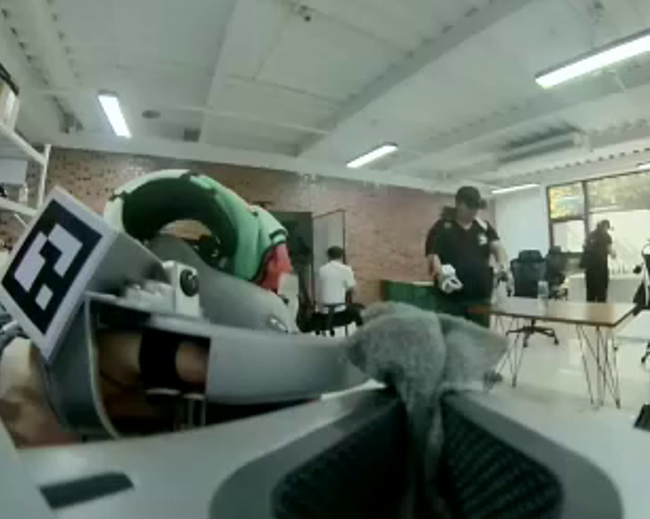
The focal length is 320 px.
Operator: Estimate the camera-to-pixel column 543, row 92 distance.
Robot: 9 feet.
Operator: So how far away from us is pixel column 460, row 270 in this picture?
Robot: 7 feet.
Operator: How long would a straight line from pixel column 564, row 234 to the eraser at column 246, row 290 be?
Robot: Eraser not found.
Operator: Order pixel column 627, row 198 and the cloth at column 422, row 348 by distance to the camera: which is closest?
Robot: The cloth at column 422, row 348.
